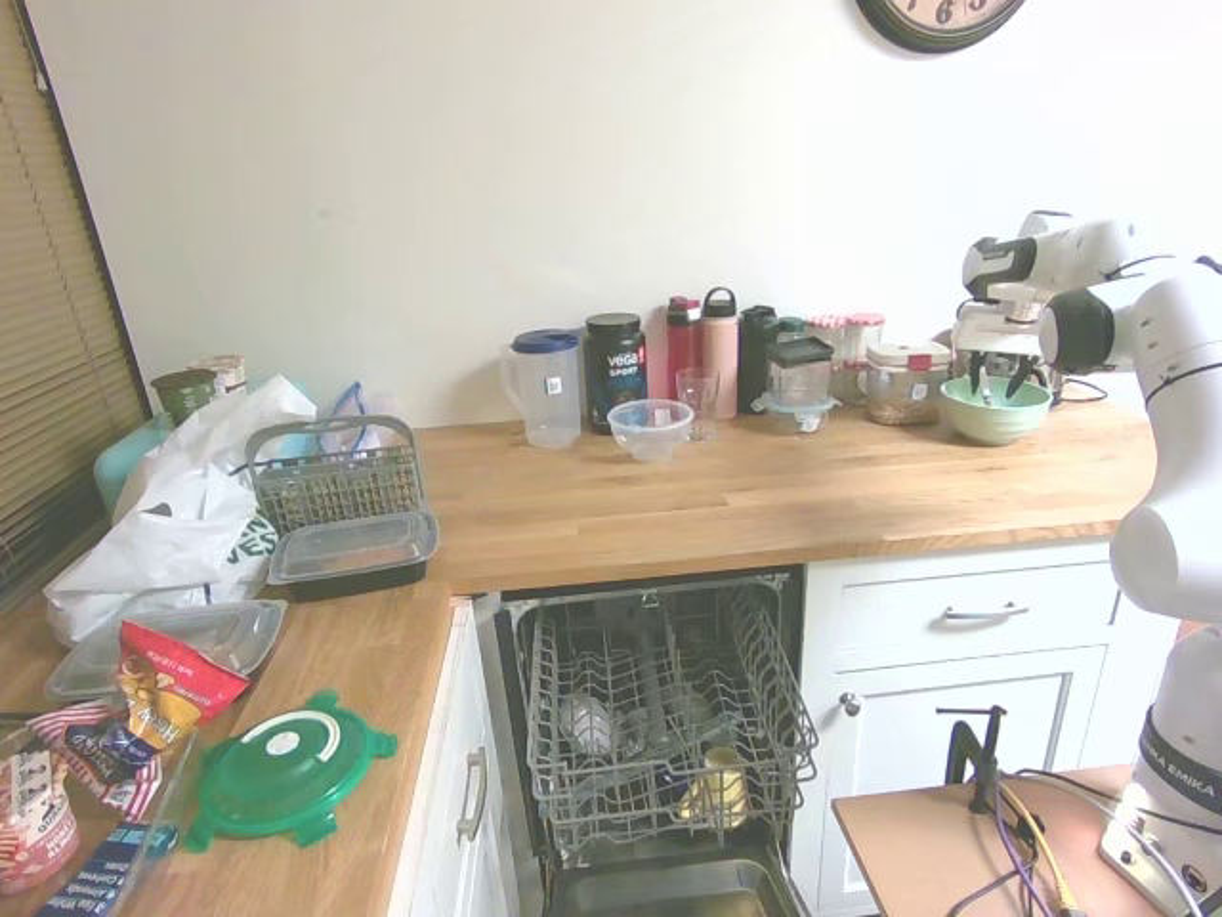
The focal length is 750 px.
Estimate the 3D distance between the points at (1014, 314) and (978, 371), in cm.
13.3
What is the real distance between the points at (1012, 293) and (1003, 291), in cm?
1.6
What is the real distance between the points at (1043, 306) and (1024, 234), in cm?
13.2
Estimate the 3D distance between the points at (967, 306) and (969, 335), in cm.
5.2
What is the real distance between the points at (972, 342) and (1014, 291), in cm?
18.1
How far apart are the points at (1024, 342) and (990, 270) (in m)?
0.267
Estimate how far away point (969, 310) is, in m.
1.355
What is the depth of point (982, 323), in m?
1.357
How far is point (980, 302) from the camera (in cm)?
134.8
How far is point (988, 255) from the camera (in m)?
1.173
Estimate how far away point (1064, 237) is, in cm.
101.3
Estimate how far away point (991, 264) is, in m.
1.157
